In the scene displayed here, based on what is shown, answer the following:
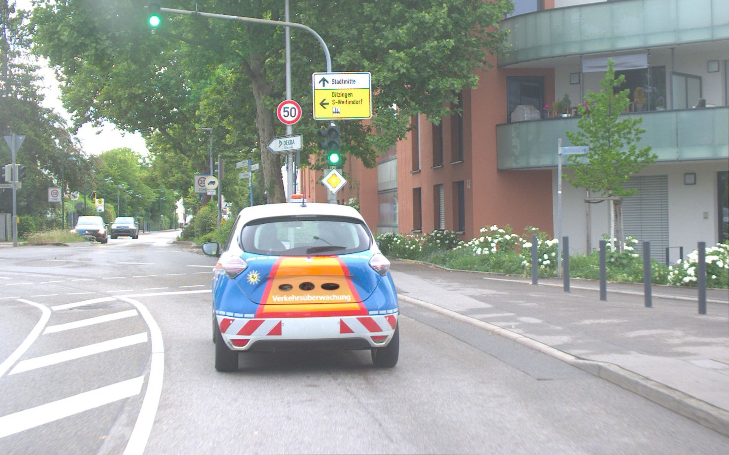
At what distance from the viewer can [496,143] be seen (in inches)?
1435

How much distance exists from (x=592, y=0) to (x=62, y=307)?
20215mm

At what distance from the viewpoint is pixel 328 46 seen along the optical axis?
32.5 meters

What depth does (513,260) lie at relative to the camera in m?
27.2

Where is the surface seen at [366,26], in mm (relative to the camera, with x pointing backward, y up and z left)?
(-32065, 4821, -125)

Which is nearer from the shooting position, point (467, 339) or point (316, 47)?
point (467, 339)

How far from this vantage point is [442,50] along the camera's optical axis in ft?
100

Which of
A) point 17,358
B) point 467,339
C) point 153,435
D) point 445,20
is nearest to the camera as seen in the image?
point 153,435

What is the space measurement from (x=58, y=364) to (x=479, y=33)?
20.7m

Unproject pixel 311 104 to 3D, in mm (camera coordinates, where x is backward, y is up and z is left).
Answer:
(-31431, 2855, 1211)

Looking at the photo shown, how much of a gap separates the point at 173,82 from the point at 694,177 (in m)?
31.6

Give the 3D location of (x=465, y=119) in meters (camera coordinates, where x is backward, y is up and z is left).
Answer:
(-39.31, 3.11, -3.13)

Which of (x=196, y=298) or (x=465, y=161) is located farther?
(x=465, y=161)

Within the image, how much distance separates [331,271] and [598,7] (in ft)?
78.7

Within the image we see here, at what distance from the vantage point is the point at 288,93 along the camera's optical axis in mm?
37034

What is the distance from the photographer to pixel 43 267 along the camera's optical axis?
32.2 m

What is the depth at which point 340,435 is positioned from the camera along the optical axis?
8.75m

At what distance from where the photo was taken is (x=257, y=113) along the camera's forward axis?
1558 inches

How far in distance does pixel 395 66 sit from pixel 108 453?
23.6 m

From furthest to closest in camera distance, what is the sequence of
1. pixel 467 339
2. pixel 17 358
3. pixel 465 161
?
pixel 465 161
pixel 467 339
pixel 17 358

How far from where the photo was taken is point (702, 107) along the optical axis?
31.9 m

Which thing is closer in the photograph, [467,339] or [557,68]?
[467,339]

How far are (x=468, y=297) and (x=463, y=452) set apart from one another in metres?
12.0
